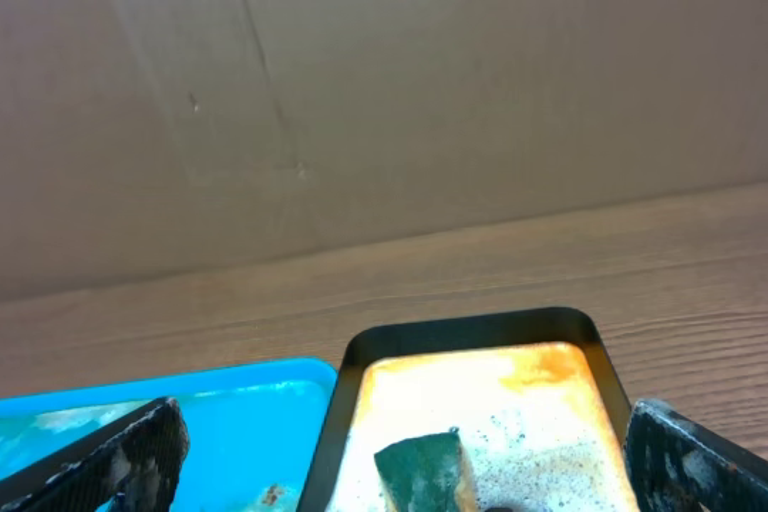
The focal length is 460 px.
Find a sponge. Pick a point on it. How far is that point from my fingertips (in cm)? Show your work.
Where the fingertips would meet: at (401, 423), depth ≈ 9.5 cm
Sponge: at (421, 470), depth ≈ 26.0 cm
Forward = object depth − fingertip depth = 26.0 − 9.5 = 16.5 cm
Right of the fingertips ≈ 1.1 cm
Down from the fingertips ≈ 8.7 cm
Total distance = √(forward² + right² + down²) = √(16.5² + 1.1² + 8.7²) = 18.7 cm
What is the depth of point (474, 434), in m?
0.30
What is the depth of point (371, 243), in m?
0.65
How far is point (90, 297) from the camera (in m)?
0.67
